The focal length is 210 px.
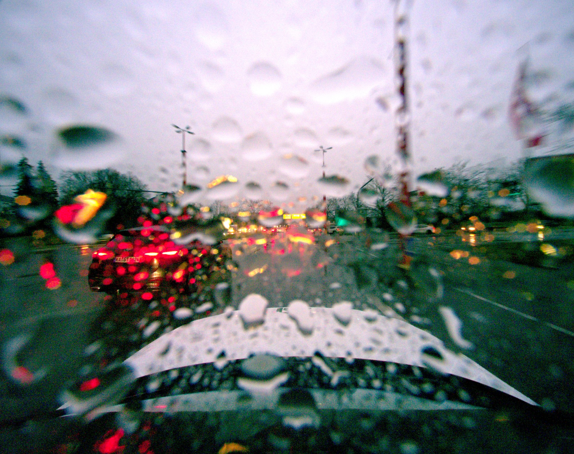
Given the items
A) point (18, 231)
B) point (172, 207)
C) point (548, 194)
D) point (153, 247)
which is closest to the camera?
point (153, 247)

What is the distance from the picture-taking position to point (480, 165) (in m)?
32.9

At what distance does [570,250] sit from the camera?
980cm

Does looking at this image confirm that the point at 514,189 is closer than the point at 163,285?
No

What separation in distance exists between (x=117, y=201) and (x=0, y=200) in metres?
24.5

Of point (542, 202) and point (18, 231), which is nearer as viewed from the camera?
point (542, 202)

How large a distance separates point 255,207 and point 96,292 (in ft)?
185

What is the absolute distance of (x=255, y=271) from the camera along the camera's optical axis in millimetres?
7400

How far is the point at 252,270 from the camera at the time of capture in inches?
298

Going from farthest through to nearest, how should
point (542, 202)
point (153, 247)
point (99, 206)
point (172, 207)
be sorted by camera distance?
1. point (99, 206)
2. point (172, 207)
3. point (542, 202)
4. point (153, 247)

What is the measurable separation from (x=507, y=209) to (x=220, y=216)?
25327 mm

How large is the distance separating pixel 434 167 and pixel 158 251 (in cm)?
1159

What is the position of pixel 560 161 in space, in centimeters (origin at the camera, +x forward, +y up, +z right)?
(1012, 299, 1270)

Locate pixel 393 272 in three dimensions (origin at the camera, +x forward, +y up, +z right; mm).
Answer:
(6524, -1408, 3118)

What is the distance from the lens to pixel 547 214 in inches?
2073

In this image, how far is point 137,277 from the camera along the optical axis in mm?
3545

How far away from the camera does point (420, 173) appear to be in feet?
34.0

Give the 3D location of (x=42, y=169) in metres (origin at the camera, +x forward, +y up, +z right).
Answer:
(55.97, 14.34, -64.73)

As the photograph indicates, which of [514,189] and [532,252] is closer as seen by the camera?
[514,189]

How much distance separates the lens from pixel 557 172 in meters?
10.1

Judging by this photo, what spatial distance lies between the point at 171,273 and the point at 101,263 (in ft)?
3.58

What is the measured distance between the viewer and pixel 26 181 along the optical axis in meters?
52.6

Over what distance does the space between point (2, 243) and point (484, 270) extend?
161 ft
